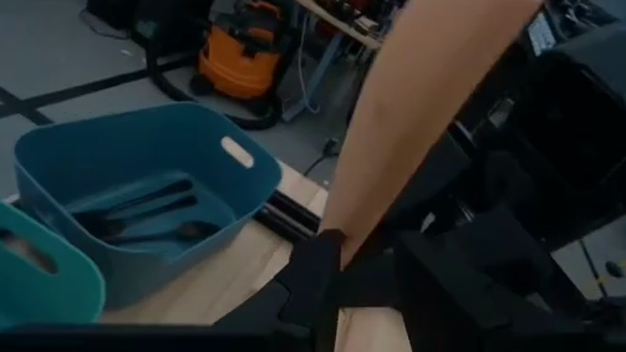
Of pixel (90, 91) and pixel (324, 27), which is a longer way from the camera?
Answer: Pixel (324, 27).
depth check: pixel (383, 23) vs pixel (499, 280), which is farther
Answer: Pixel (383, 23).
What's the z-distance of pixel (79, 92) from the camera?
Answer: 2.07 m.
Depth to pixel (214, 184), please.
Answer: 0.62 m.
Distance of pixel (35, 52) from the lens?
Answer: 2.15 m.
